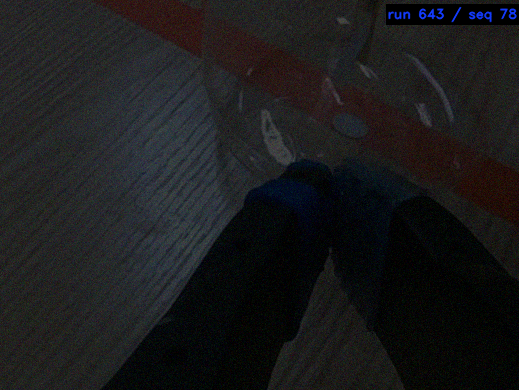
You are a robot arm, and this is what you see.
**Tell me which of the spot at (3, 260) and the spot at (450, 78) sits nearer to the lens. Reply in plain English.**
Comparing how far the spot at (3, 260) and the spot at (450, 78) are from the camera, the nearer is the spot at (3, 260).

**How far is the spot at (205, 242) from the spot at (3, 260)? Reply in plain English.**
The distance separating the spot at (205, 242) and the spot at (3, 260) is roughly 57 mm.

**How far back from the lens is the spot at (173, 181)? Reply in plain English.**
The range from the camera to the spot at (173, 181) is 180 mm.

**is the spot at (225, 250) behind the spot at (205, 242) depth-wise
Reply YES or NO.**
NO.

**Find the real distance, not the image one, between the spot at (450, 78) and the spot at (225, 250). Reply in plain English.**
Measured in 3D, the distance from the spot at (450, 78) to the spot at (225, 250) is 143 mm.

